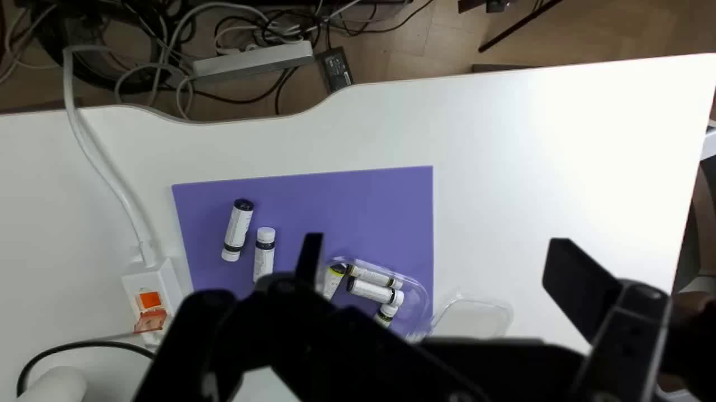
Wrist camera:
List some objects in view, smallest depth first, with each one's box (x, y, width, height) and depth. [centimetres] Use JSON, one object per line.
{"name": "white vial", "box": [222, 199, 32, 63], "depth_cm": 49.4}
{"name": "white power strip", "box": [122, 259, 61, 87], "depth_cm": 50.0}
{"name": "white vial", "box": [253, 227, 23, 56], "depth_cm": 51.3}
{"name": "purple mat", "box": [172, 166, 262, 149], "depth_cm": 54.4}
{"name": "white vial", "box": [347, 277, 56, 27], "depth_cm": 54.6}
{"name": "clear plastic container", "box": [315, 257, 197, 85], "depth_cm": 54.7}
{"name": "white vial", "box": [348, 265, 55, 25], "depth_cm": 54.8}
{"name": "black cable", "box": [16, 341, 139, 56], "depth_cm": 56.7}
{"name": "white cable", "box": [3, 4, 56, 66], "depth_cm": 125.0}
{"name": "white power strip", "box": [192, 41, 122, 41], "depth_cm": 126.2}

